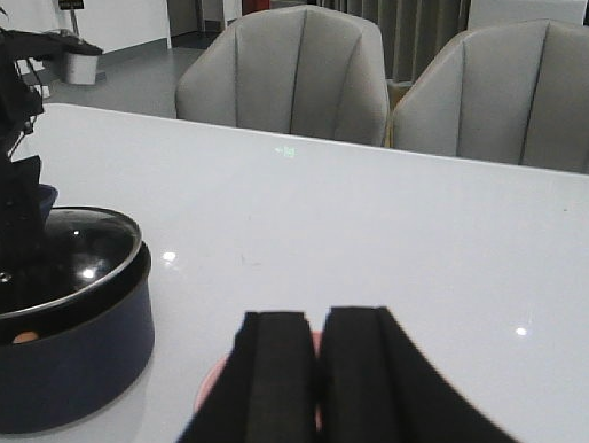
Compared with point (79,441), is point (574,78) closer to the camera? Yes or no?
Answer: no
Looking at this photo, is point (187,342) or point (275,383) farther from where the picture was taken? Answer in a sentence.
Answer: Point (187,342) is the farther one.
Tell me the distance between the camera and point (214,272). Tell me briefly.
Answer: About 60.3 cm.
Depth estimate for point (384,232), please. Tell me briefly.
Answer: About 67.2 cm from the camera.
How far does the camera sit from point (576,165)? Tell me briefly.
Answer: 103.3 cm.
